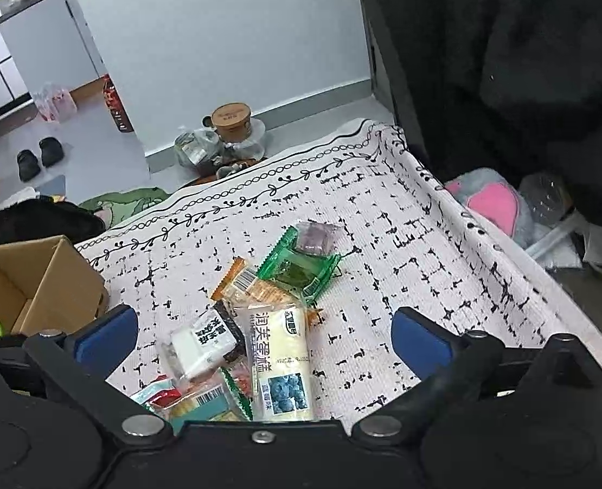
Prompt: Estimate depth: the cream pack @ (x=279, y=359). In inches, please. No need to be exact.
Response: From where the picture was taken, the cream pack @ (x=279, y=359) is about 12 in away.

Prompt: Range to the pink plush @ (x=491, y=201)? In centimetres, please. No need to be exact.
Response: From the viewpoint of this photo, the pink plush @ (x=491, y=201) is 34 cm away.

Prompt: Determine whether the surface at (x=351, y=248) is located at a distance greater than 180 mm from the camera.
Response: yes

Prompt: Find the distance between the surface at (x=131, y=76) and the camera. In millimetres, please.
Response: The camera sees the surface at (x=131, y=76) at a depth of 1221 mm.

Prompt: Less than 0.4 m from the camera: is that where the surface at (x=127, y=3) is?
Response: no

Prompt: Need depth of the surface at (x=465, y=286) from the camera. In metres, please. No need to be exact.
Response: Seen from the camera, the surface at (x=465, y=286) lies at a depth of 0.33 m.

